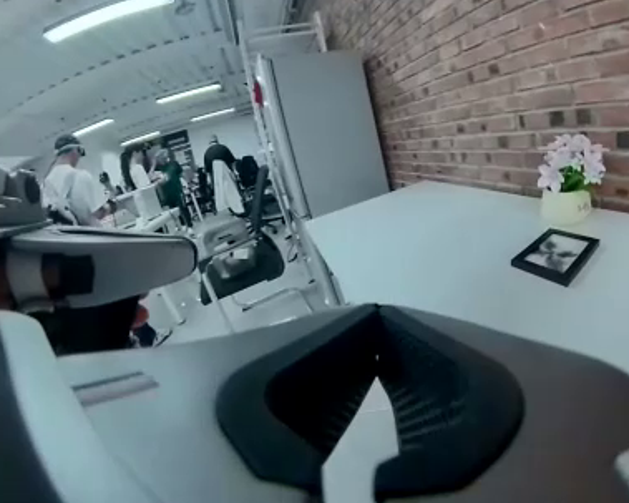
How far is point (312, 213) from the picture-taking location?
1.304 m

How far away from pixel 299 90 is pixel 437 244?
3.283 ft

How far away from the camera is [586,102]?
28.2 cm

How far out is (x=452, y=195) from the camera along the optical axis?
0.771 metres

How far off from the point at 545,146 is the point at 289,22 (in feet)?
9.681

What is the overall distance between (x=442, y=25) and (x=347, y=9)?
2.897 ft

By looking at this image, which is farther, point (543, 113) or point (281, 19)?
point (281, 19)

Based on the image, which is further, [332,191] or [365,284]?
[332,191]

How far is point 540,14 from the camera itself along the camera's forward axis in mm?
257

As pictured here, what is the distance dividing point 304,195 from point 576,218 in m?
1.117

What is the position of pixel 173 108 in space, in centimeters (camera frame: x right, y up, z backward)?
(-230.0, 202.3, -338.6)

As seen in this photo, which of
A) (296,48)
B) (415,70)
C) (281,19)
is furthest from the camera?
(281,19)

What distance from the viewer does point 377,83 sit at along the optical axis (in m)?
1.117

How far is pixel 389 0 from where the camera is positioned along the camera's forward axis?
0.718 metres

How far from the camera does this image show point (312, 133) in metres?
1.156

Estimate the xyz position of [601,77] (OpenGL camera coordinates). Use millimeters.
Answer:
(598, 334, -219)

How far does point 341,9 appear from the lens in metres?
1.124

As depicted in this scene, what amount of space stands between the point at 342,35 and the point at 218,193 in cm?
242.8

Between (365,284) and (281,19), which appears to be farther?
(281,19)

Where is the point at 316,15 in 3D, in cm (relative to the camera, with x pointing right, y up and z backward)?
(-8.9, 166.0, -132.3)

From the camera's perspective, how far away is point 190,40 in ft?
8.230

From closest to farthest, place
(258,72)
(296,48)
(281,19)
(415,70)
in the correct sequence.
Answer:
(415,70) → (258,72) → (296,48) → (281,19)

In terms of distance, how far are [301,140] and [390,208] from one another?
1.967ft
